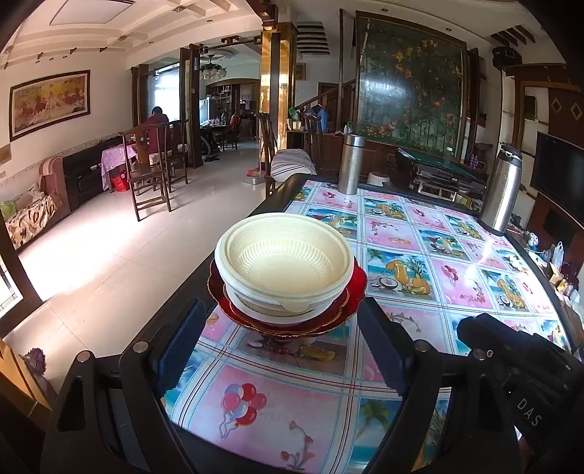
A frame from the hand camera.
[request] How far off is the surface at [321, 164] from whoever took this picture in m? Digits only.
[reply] 2.19
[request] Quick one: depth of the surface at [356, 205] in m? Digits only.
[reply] 0.61
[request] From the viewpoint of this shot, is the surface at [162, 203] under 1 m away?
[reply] No.
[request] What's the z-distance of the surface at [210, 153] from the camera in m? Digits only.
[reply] 4.66
